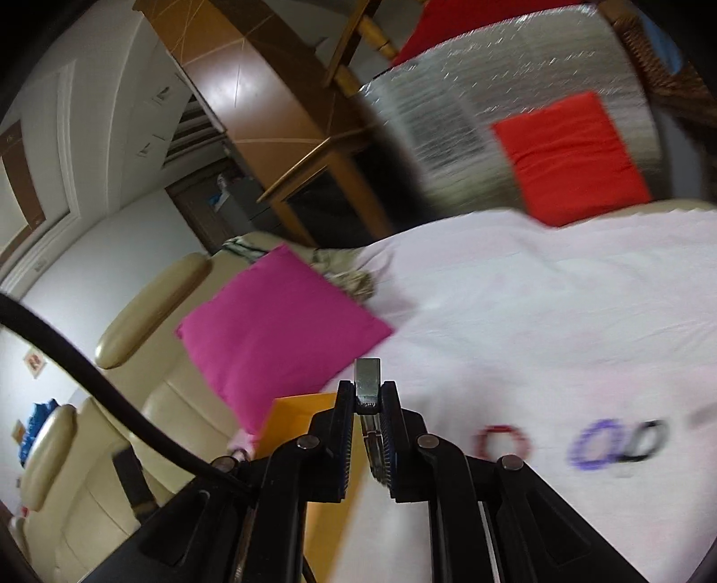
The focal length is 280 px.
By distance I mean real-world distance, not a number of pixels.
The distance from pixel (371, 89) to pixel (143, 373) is 46 in.
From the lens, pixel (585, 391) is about 9 in away.
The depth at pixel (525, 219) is 21 in.
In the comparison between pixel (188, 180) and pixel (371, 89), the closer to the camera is pixel (371, 89).
